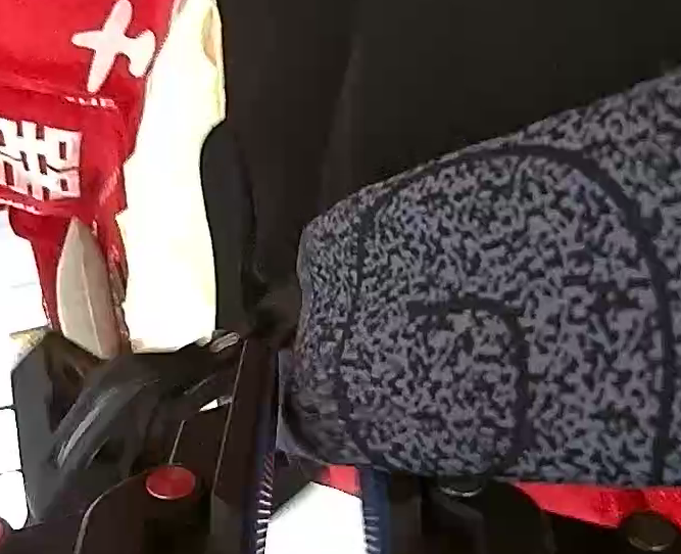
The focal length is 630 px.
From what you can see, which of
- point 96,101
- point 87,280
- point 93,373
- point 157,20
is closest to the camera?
point 93,373

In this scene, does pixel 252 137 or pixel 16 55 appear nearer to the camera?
pixel 252 137

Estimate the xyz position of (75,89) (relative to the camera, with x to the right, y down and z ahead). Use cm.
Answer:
(-35.5, -24.5, 75.8)

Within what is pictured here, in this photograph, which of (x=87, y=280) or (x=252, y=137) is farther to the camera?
(x=87, y=280)

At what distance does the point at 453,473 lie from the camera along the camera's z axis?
8.3 centimetres

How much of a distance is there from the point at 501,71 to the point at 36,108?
0.946m

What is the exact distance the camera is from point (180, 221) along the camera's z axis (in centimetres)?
57.9

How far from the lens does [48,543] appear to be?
6.9 cm

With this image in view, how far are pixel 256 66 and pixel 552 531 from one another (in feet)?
0.984

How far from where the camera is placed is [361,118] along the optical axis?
0.236 m

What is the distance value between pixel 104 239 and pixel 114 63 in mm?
647

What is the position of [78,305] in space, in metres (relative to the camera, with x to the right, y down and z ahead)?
(-0.571, 0.071, 1.291)

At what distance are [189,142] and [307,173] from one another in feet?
0.818

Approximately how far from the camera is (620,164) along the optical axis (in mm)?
66

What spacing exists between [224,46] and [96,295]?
3.370 ft

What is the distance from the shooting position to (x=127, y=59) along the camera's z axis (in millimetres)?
710

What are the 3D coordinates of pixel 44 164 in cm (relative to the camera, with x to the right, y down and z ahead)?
(-57.8, -21.0, 111.5)

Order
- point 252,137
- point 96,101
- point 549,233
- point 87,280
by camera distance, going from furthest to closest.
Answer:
point 87,280, point 96,101, point 252,137, point 549,233

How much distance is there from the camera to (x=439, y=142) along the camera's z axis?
0.646 ft

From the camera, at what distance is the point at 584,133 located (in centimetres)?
7.0

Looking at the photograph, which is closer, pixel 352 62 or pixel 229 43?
pixel 352 62

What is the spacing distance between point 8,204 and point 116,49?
85.8 centimetres

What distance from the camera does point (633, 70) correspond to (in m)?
0.128
